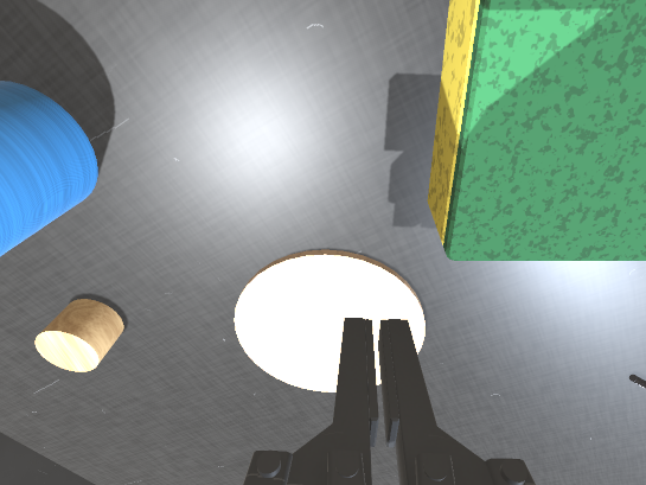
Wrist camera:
Q: How far back from the lens is the cylinder at (x=80, y=336)?
A: Approximately 174mm
Q: How far apart, point to point, are the sponge at (x=577, y=116) and the coaster at (x=313, y=311)?
A: Approximately 129mm
Q: Depth ordering question: the point at (x=12, y=36) in front of the sponge at (x=577, y=116) relative to the camera?
A: No
Q: how far away is the point at (x=75, y=293) from the camera in this shot
A: Approximately 189mm
Q: Is the point at (x=590, y=192) farther from the camera than the point at (x=142, y=314), or is it the other way around?
A: The point at (x=142, y=314)
Q: Please tell me whether the point at (x=21, y=269) or the point at (x=219, y=217) is farther from the camera.
A: The point at (x=21, y=269)
